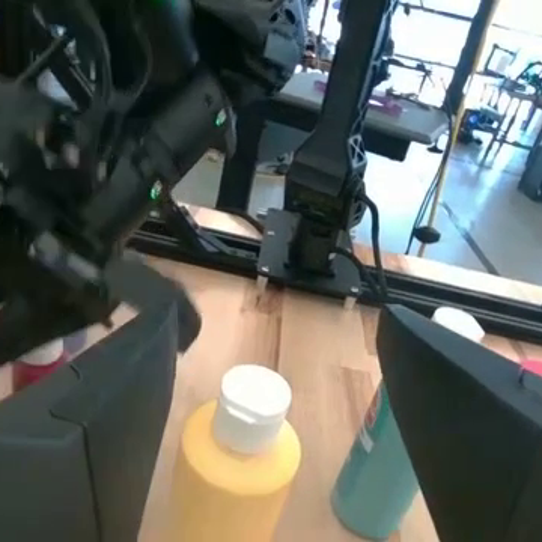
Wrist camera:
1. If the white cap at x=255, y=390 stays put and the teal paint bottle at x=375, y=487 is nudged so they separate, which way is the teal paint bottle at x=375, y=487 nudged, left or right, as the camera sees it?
right
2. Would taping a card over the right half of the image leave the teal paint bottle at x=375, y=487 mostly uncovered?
no
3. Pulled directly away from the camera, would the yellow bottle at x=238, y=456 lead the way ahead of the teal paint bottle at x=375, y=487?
no
